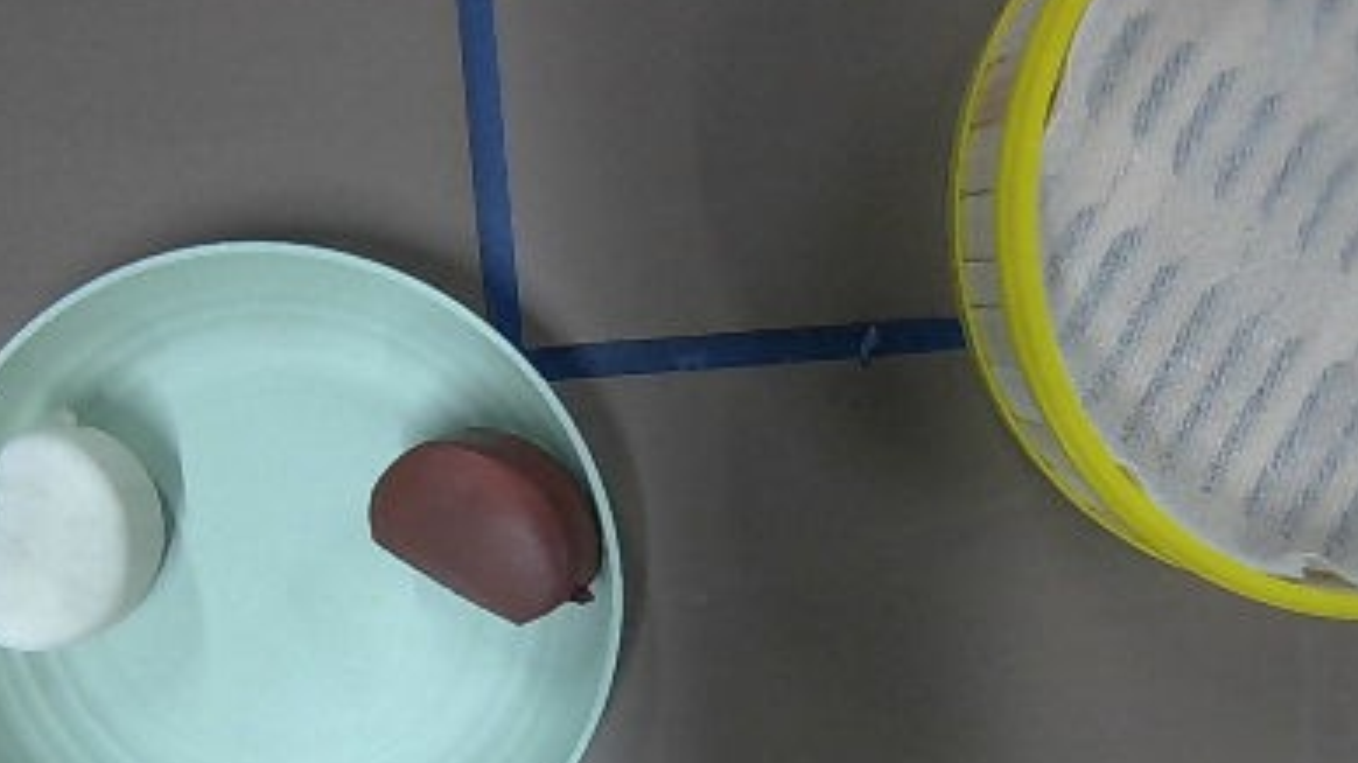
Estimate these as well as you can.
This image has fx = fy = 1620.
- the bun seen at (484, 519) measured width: 0.063 meters
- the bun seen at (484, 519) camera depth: 0.441 meters
